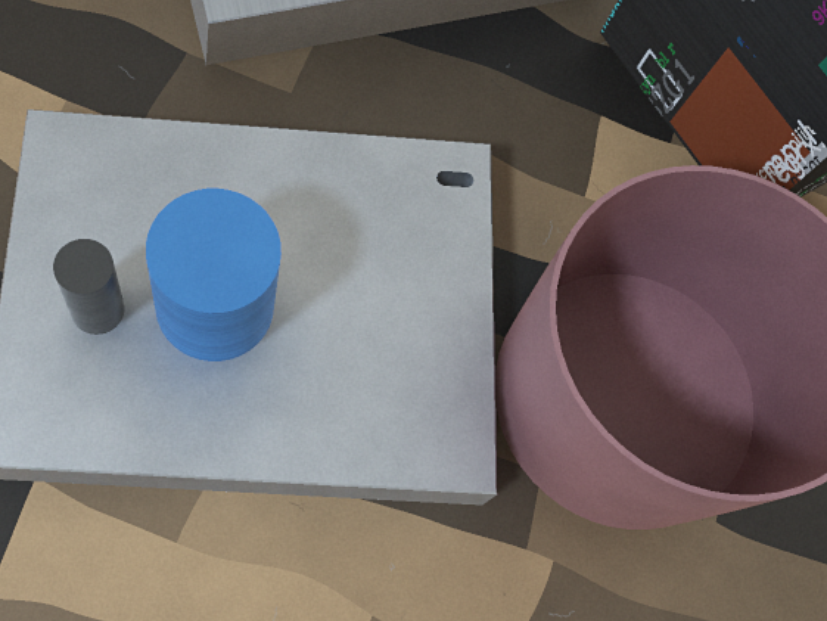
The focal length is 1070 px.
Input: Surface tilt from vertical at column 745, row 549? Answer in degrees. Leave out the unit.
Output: 90
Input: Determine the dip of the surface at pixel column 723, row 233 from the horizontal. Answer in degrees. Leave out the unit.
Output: 88
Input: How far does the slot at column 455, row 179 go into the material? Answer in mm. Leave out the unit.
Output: 9
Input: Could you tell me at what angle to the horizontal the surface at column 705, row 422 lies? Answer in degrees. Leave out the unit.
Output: 0
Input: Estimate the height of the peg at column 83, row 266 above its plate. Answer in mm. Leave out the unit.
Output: 31
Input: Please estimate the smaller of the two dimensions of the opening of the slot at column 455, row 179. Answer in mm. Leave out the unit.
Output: 5
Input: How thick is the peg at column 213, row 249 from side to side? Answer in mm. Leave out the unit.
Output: 33
